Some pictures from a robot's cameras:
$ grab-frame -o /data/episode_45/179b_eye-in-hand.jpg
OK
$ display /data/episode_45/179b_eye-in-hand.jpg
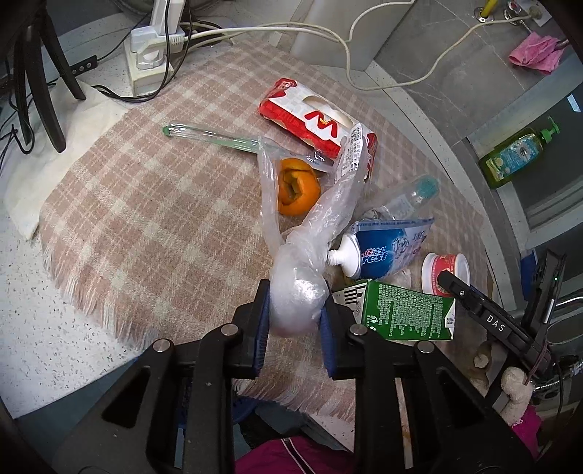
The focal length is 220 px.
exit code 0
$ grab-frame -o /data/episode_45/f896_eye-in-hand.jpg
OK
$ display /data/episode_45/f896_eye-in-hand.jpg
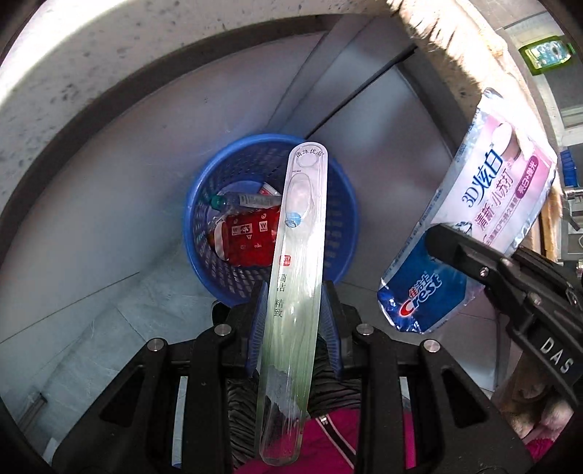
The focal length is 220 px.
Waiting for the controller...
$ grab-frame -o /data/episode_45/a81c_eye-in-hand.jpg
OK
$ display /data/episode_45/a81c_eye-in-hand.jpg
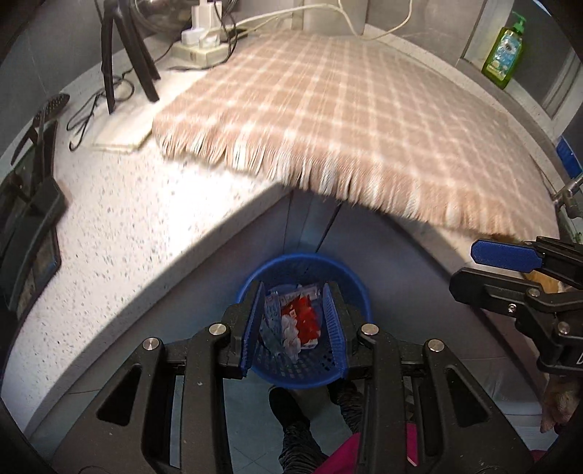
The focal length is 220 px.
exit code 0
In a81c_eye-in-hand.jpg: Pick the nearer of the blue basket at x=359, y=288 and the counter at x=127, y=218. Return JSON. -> {"answer": "counter"}
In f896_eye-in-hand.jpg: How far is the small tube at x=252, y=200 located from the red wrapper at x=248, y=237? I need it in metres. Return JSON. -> {"answer_m": 0.105}
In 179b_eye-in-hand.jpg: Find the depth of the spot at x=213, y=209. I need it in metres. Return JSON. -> {"answer_m": 0.179}
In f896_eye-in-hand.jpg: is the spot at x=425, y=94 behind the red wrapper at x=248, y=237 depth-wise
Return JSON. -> {"answer": false}
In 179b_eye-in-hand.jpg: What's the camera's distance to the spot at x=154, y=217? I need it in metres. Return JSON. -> {"answer_m": 0.154}
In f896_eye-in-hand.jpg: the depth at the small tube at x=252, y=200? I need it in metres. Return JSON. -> {"answer_m": 0.478}
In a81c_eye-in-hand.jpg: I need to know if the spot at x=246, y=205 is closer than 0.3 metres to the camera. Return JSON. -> {"answer": true}
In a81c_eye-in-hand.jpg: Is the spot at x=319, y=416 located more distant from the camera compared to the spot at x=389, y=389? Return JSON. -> {"answer": true}
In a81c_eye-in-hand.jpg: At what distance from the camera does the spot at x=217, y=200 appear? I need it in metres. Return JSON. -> {"answer_m": 0.165}
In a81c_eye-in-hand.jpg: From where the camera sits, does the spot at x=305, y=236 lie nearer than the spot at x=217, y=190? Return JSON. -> {"answer": false}
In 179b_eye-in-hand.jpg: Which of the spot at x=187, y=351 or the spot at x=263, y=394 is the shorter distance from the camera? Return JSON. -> {"answer": "spot at x=187, y=351"}
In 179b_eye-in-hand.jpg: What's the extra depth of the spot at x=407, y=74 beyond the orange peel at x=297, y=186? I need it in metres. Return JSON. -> {"answer_m": 0.227}
